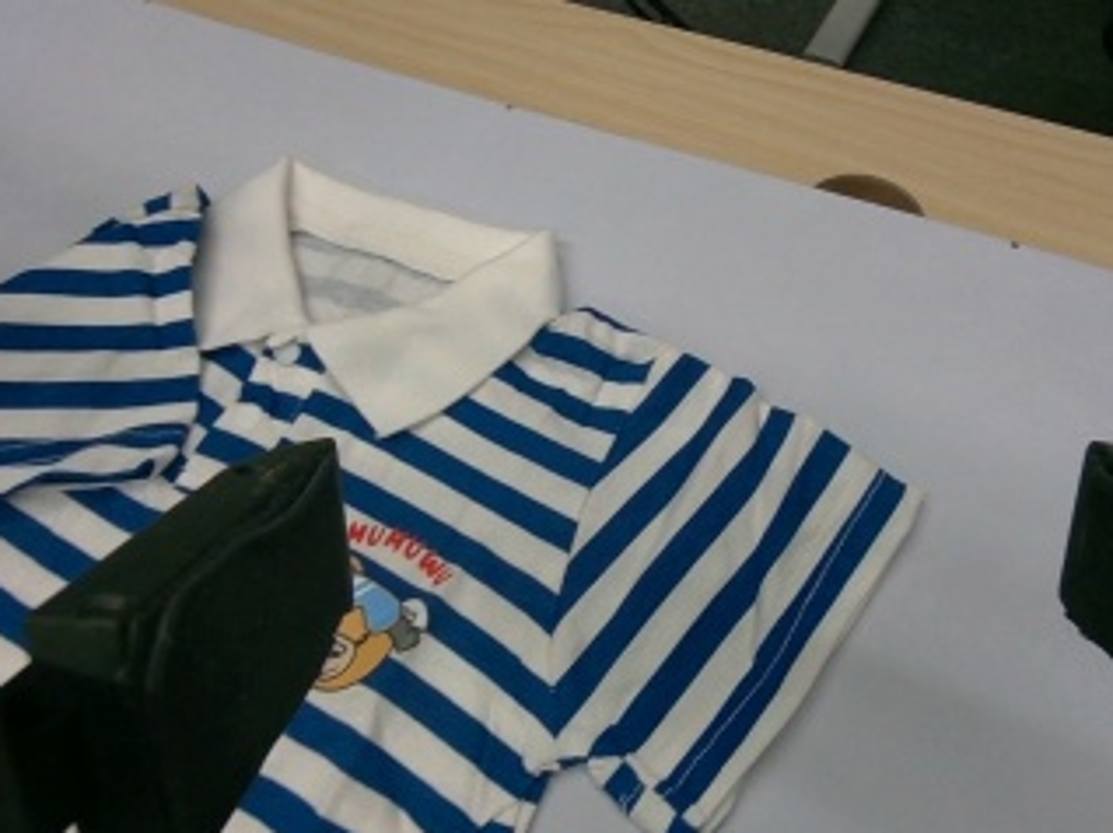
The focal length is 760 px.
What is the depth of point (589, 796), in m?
0.186
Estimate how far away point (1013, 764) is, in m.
0.185
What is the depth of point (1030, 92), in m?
1.212
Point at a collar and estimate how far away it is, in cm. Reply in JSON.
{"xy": [411, 355], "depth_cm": 24.4}
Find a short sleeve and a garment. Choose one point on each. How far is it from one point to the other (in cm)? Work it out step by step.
Short sleeve: at (747, 519), depth ≈ 21.6 cm
Garment: at (624, 533), depth ≈ 21.7 cm
Difference across the image ≈ 3.5 cm
Depth difference = 21.7 - 21.6 = 0.1 cm
Total distance = sqrt(difference across the image^2 + depth difference^2) = sqrt(3.5^2 + 0.1^2) = 3.5 cm
